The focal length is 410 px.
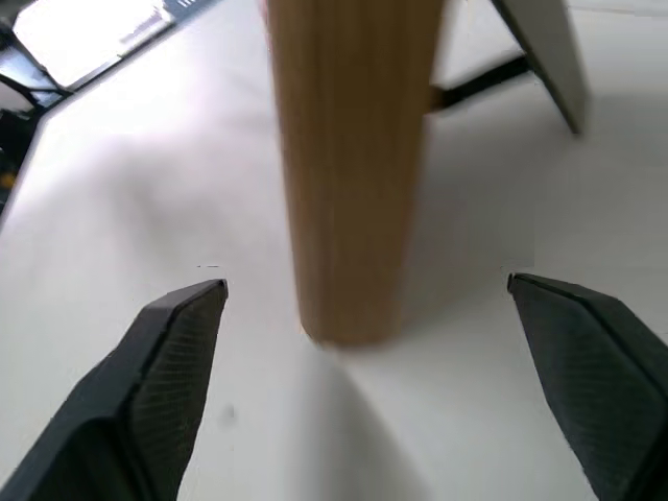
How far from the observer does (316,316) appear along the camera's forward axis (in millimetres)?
135

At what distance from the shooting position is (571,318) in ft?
0.251

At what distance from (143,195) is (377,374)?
244mm

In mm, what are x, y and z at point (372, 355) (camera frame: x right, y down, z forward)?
(14, 35, 135)

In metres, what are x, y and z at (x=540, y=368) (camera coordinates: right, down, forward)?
(0.045, 0.026, 0.088)

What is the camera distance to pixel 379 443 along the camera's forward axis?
116 mm

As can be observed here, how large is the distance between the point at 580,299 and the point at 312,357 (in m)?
0.091

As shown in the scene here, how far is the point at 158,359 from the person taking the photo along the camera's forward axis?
6.4cm

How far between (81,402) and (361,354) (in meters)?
0.093

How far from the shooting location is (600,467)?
69 millimetres

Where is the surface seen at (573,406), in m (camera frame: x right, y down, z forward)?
(0.046, 0.029, 0.076)

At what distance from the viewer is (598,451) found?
69 millimetres

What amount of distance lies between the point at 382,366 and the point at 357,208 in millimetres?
57

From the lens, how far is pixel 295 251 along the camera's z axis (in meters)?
0.121

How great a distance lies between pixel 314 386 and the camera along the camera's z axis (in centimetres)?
13.6

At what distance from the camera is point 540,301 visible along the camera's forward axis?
0.088 meters

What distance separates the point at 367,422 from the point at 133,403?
8.1cm
